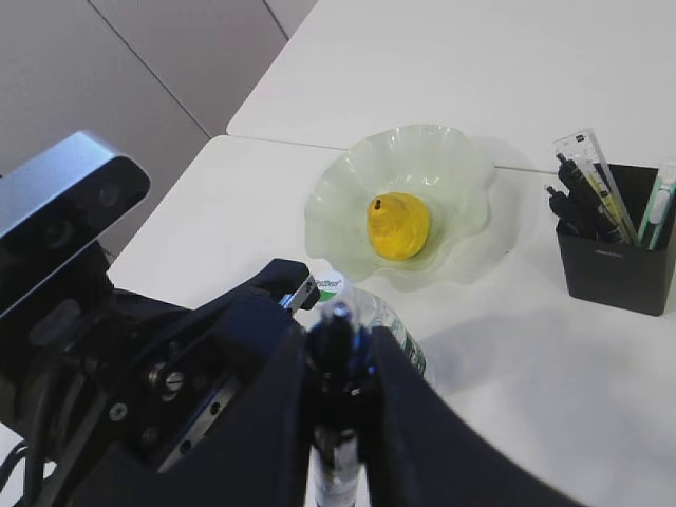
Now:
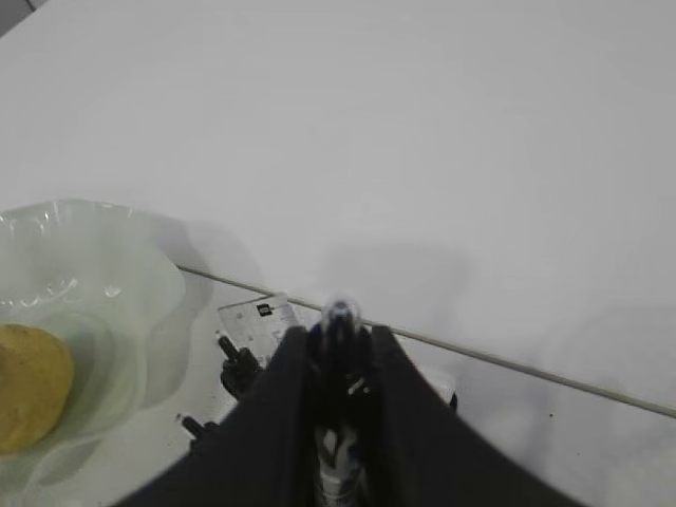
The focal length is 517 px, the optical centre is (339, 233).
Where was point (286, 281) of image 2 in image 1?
[546, 165]
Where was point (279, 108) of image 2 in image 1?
[519, 57]
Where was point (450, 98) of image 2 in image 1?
[658, 32]
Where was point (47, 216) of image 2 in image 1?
[393, 138]
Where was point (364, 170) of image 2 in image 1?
[594, 91]
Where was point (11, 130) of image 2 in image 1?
[328, 98]
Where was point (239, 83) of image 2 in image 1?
[483, 44]
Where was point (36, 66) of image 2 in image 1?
[329, 53]
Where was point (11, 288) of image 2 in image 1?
[372, 183]
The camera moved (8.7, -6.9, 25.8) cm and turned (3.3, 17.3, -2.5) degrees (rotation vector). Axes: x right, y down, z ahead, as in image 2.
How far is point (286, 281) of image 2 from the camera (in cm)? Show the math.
Same point in image 1: (546, 165)
Lens distortion: small
Corrected for the turn = (546, 165) rotated by (-3.3, -17.3, 2.5) degrees = (381, 204)
Parallax in x = 381 - 286 = 95 px
Pixels from centre = 381 - 339 = 42 px
Depth = (focal length * move right - pixels from centre * move ahead) / parallax = (517 * 8.7 - 42 * 25.8) / 95 = (4497.9 - 1083.6) / 95 = 3414.3 / 95 = 35.9 cm
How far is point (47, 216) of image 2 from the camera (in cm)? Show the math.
Same point in image 1: (393, 138)
Lens distortion: small
Corrected for the turn = (393, 138) rotated by (-3.3, -17.3, 2.5) degrees = (239, 167)
Parallax in x = 239 - 47 = 192 px
Pixels from centre = 239 - 339 = -100 px
Depth = (focal length * move right - pixels from centre * move ahead) / parallax = (517 * 8.7 - (-100) * 25.8) / 192 = (4497.9 - (-2580)) / 192 = 7077.9 / 192 = 36.9 cm
